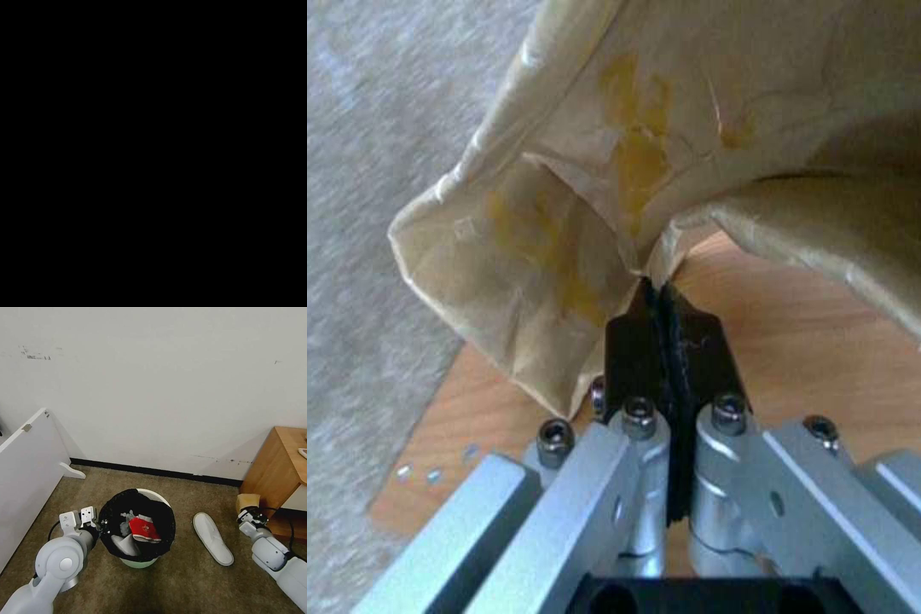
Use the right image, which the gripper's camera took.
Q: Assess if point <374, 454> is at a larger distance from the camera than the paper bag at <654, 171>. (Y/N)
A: Y
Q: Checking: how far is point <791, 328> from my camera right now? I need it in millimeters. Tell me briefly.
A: The distance between the lens and point <791, 328> is 163 millimeters.
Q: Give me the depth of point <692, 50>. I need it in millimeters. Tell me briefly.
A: The depth of point <692, 50> is 124 millimeters.
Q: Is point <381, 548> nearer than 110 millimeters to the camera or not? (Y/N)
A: N
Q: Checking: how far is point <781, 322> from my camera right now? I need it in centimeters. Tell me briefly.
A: Along the camera's viewing axis, point <781, 322> is 16.6 centimeters out.
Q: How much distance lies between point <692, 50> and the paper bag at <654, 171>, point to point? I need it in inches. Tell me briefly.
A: The distance separating point <692, 50> and the paper bag at <654, 171> is roughly 1.2 inches.
